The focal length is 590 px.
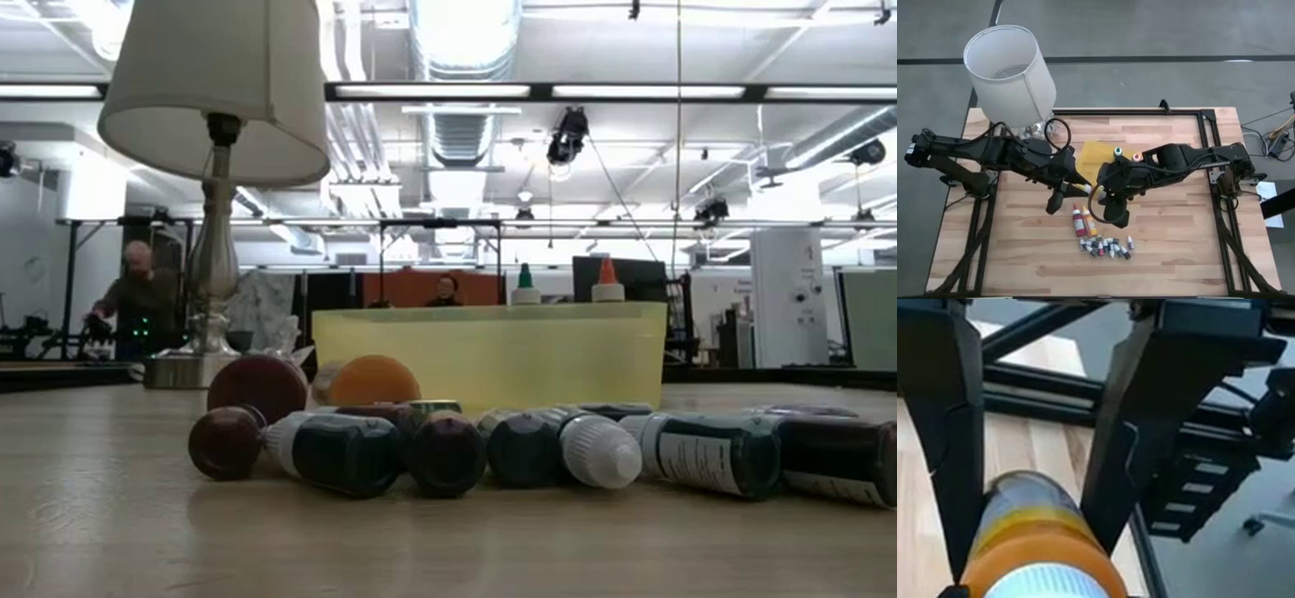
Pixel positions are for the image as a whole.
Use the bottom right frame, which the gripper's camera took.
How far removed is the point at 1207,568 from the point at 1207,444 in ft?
3.995

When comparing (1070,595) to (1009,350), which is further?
(1009,350)

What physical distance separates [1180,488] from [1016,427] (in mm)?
272

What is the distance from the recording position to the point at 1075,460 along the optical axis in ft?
2.220

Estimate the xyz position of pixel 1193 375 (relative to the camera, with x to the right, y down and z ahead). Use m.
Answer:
(0.021, -0.016, 0.137)

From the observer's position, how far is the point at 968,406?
0.137 metres

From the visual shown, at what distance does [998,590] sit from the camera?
3.84 inches

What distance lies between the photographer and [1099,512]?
0.147 metres

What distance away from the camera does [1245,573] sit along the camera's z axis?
1980 millimetres

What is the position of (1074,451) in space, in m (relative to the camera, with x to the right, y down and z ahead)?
(-0.028, 0.004, 0.686)

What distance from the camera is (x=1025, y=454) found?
0.648 m

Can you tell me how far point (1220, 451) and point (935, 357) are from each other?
27.69 inches

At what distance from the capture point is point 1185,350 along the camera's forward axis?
0.133m

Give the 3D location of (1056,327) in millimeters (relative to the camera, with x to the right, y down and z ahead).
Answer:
(-44, -122, 612)

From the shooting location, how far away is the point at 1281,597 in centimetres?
196.6

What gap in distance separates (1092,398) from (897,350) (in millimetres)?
626

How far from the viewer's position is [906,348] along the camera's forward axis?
0.127 metres
